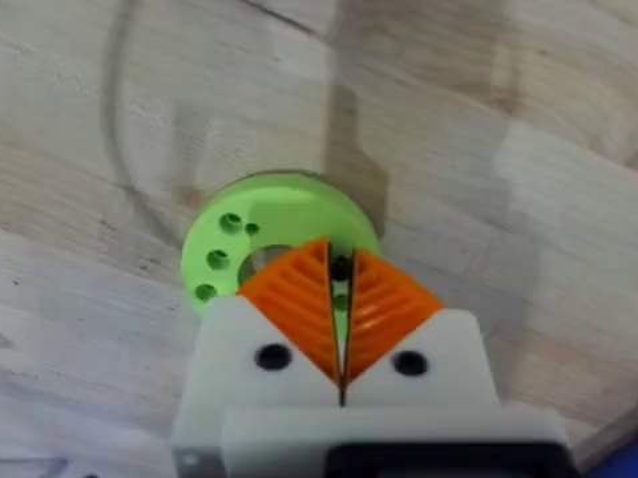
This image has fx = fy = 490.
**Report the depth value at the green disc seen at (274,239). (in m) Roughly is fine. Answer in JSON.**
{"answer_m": 0.20}

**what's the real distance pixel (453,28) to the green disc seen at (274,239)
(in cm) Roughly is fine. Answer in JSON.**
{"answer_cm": 11}

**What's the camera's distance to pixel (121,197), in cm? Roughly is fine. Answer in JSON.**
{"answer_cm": 22}

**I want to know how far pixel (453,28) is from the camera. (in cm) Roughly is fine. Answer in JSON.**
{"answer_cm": 18}

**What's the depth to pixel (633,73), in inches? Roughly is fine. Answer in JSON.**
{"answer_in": 7}

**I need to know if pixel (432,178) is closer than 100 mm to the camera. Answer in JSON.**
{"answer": false}

